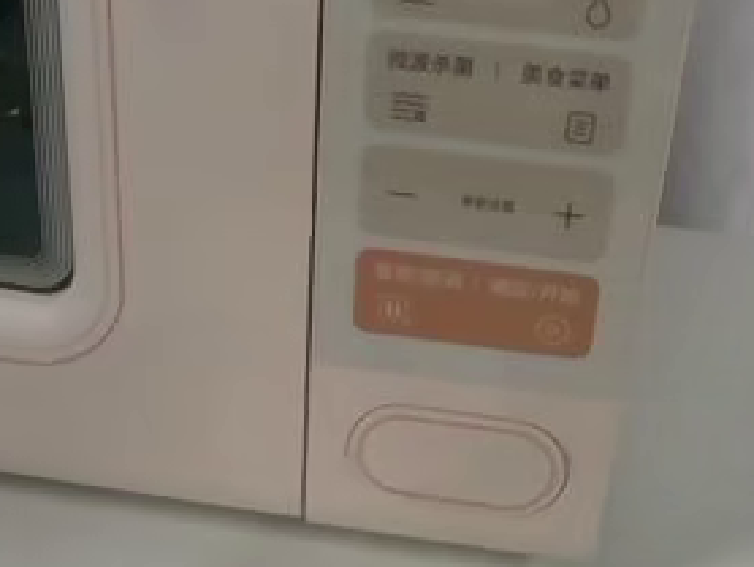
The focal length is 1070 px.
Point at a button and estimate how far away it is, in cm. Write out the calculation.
Location: (470, 459)
Endpoints: (348, 441), (565, 475)
Apparent size = √((565 - 348)² + (475 - 441)²) = 220 px
Physical size ≈ 5.7 cm
Distance = focal length · physical size / apparent size = 1070 · 5.7 / 220 = 27.7 cm
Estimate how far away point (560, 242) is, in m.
0.25
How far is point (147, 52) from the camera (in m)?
0.25
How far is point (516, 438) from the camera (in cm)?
27.4
